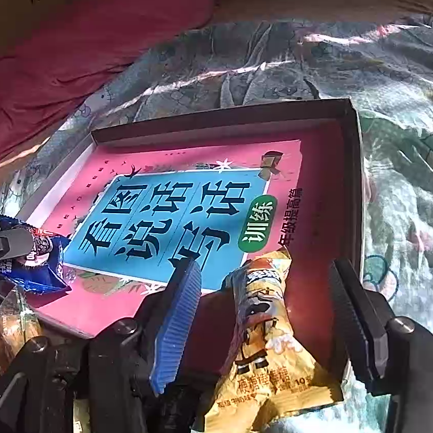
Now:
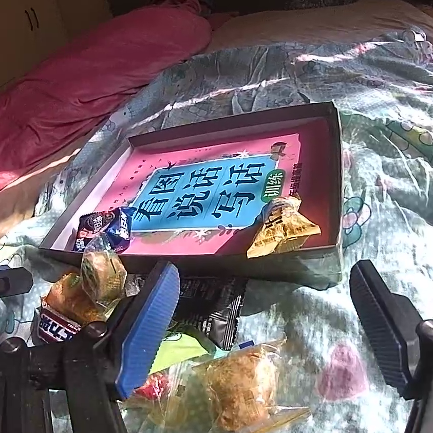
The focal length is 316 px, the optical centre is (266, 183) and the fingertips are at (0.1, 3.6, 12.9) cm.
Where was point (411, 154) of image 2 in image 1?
out of view
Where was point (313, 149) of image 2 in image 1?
[319, 167]
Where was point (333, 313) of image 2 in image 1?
out of view
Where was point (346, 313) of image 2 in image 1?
out of view
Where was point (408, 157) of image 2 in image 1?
out of view
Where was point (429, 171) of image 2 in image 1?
out of view
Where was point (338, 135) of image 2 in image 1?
[357, 150]
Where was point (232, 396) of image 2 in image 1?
out of view
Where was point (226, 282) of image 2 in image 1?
[170, 396]
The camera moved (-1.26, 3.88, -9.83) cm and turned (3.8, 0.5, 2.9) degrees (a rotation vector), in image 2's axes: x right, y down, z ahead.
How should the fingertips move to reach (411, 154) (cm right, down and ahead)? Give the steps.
In image 1: out of view, so can't triangulate
Estimated depth ≈ 28.9 cm
Right of the camera ≈ 14.4 cm
Down from the camera ≈ -2.8 cm
From the fingertips = (right, down, depth) − fingertips = (14.4, -2.8, 28.9) − (0.1, 3.6, 12.9) = (14.3, -6.4, 16.0) cm
Between the fingers? no
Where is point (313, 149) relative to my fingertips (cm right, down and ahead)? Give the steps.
In image 1: (319, 167)
Lens distortion: small
Corrected for the turn = (319, 167) rotated by (-3.8, -0.5, -2.9) degrees = (316, 185)
Disparity in y = 185 − 149 = 36 px
Pixels from centre = 185 − 183 = 2 px
Depth = (focal length × move down − pixels from centre × move ahead) ÷ disparity = (316 × 3.88 − 2 × (-9.83)) ÷ 36 = (1226.08 − (-19.66)) ÷ 36 = 1245.74 ÷ 36 = 34.6 cm
Right of the camera = (x − centre x) × depth ÷ focal length = (313 − 266) × 34.6 ÷ 316 = 5.1 cm
Down from the camera = (y − centre y) × depth ÷ focal length = (149 − 183) × 34.6 ÷ 316 = -3.7 cm
From the fingertips = (right, down, depth) − fingertips = (5.1, -3.7, 34.6) − (0.1, 3.6, 12.9) = (5.0, -7.3, 21.7) cm
Between the fingers? no
